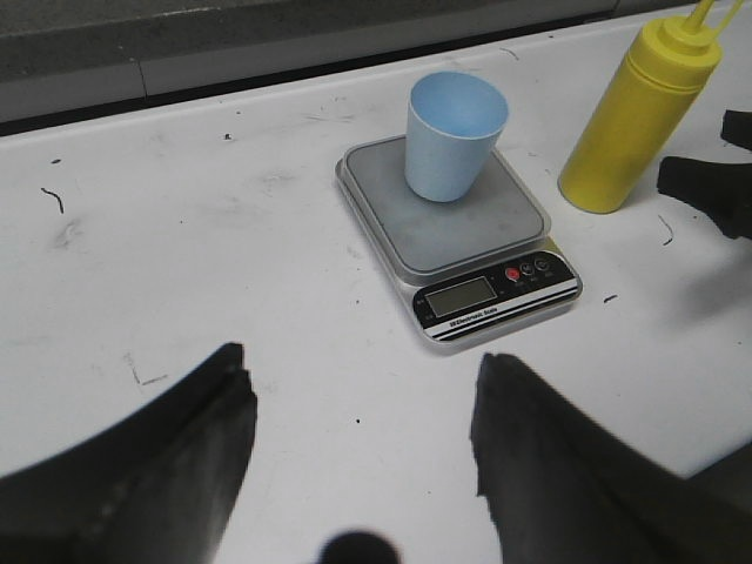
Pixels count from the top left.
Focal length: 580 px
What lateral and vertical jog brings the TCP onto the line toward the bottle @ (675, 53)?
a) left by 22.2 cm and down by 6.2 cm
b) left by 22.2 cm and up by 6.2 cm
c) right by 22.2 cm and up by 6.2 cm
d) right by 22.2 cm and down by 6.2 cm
c
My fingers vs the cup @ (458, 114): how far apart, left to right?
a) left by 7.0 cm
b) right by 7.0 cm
b
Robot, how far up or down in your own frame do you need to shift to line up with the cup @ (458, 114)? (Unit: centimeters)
up by 1.8 cm
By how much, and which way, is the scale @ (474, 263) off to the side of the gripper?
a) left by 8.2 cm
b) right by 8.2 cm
b
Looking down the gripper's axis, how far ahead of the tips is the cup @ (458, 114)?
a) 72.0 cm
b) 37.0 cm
b
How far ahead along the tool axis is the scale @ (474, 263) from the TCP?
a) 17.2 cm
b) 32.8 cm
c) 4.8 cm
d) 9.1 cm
b
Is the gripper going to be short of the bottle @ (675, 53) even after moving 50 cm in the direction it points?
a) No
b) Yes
a
